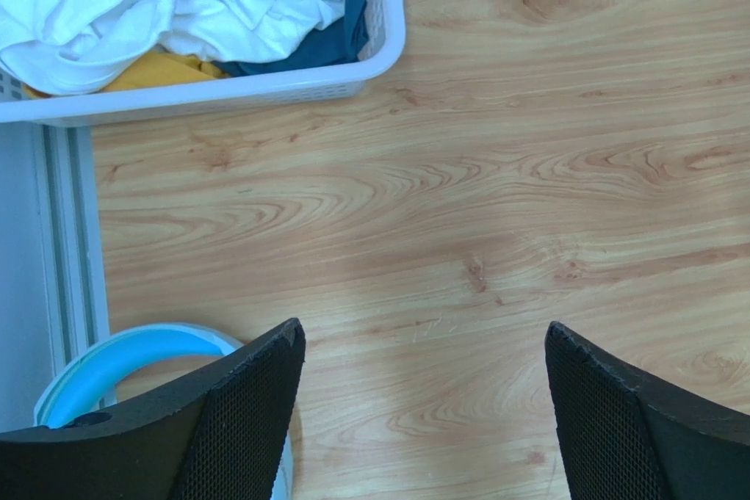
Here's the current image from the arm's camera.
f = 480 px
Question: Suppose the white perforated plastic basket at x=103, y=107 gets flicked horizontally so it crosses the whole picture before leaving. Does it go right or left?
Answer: right

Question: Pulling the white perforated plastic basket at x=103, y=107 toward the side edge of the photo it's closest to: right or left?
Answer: left

